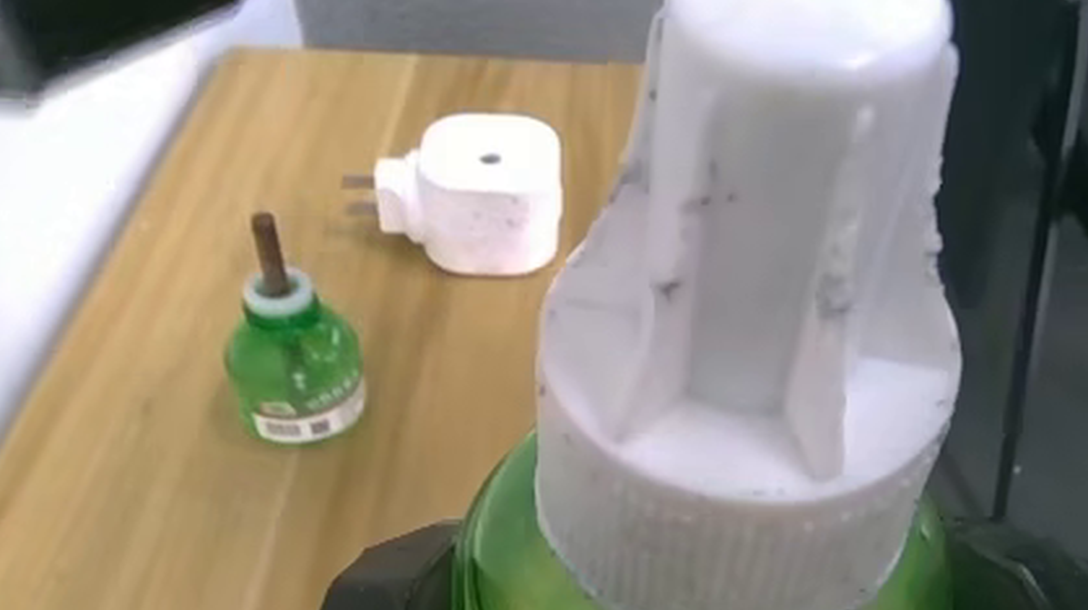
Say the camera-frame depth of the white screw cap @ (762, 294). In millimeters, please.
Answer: I'd estimate 56 mm.
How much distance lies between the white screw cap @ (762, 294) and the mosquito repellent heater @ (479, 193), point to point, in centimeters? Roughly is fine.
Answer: approx 35 cm
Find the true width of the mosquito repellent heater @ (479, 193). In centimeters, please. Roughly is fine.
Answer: 8 cm or so.
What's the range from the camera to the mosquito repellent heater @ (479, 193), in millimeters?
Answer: Maybe 388 mm.
